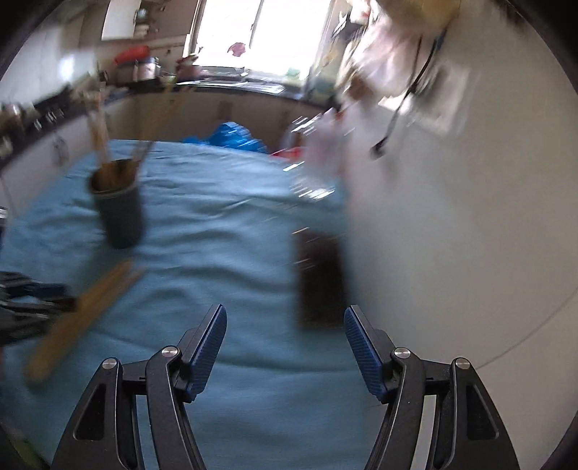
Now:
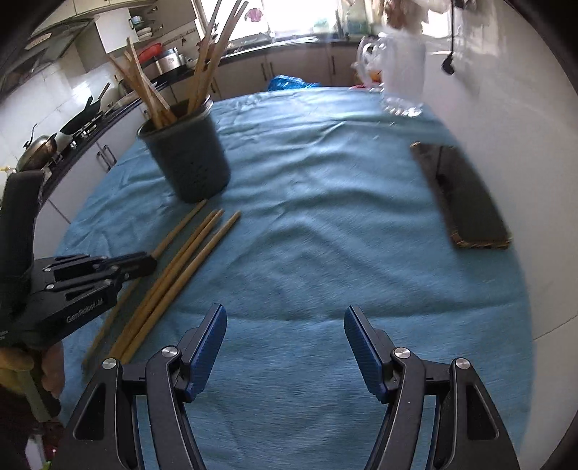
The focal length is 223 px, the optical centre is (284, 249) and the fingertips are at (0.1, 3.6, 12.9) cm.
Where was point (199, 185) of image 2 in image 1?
[121, 236]
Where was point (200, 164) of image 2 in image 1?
[124, 222]
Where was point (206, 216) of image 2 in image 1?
[122, 264]
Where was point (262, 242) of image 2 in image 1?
[155, 295]
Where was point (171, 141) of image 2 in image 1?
[107, 202]
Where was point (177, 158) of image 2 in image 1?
[109, 214]
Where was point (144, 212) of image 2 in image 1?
[79, 241]
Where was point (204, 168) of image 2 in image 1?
[127, 225]
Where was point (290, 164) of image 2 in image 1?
[190, 234]
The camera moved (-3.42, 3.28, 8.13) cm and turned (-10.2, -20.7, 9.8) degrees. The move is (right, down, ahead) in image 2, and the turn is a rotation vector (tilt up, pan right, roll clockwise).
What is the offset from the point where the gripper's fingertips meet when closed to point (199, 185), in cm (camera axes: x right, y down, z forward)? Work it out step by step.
Match in image 1: (121, 236)
Lens distortion: too large to triangulate
Estimated depth ≈ 21.6 cm
Right of the camera ≈ -9.1 cm
Down from the camera ≈ -6.8 cm
From the fingertips = (right, down, depth) - fingertips = (-9.1, -6.8, 21.6) - (0.1, 3.6, 12.9) = (-9.2, -10.4, 8.7) cm
Between the fingers? no
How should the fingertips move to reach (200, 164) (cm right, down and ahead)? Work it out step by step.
Match in image 1: (124, 222)
Lens distortion: too large to triangulate
Estimated depth ≈ 19.9 cm
Right of the camera ≈ -8.4 cm
Down from the camera ≈ -8.5 cm
From the fingertips = (right, down, depth) - fingertips = (-8.4, -8.5, 19.9) - (0.1, 3.6, 12.9) = (-8.5, -12.1, 7.0) cm
Between the fingers? no
